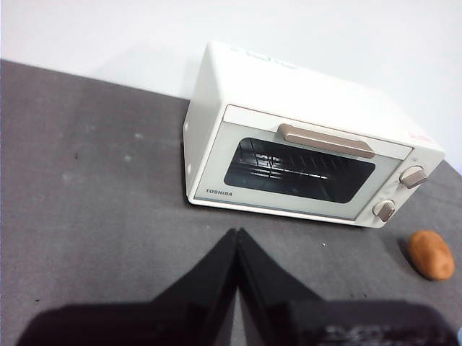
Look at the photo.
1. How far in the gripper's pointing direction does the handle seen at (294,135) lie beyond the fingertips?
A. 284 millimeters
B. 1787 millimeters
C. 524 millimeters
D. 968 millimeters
A.
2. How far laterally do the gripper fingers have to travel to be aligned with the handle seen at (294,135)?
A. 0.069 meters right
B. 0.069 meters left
A.
